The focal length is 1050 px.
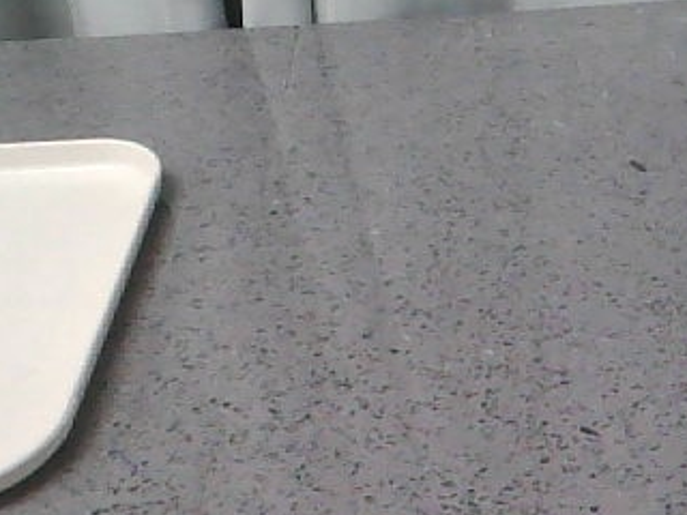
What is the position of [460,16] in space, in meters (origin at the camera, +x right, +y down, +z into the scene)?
(0.070, -0.144, 0.641)

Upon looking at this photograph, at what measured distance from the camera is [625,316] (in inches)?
14.85

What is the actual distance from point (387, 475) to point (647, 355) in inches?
4.09

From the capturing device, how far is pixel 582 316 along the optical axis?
1.247 feet

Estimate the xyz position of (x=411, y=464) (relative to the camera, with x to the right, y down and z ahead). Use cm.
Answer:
(2.1, 6.5, 32.8)

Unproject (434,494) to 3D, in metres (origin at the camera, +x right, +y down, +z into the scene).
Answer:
(0.028, 0.072, 0.316)

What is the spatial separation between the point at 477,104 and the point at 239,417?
0.24 meters

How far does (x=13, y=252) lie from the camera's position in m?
0.45

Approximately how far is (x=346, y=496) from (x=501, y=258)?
5.37 inches

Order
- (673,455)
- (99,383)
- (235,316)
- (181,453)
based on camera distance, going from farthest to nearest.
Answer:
(235,316), (99,383), (181,453), (673,455)

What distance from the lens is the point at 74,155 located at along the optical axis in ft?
1.65

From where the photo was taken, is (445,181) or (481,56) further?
(481,56)

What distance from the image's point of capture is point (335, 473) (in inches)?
12.91

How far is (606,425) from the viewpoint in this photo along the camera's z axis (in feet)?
1.09

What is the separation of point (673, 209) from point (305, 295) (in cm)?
15.7

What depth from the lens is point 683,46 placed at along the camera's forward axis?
564 millimetres

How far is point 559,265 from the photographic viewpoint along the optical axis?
40.8 centimetres

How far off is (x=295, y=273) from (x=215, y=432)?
0.09 metres

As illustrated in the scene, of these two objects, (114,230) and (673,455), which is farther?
(114,230)

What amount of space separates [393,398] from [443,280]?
7.0cm

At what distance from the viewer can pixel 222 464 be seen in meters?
0.34

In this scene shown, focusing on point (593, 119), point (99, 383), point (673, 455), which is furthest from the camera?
point (593, 119)
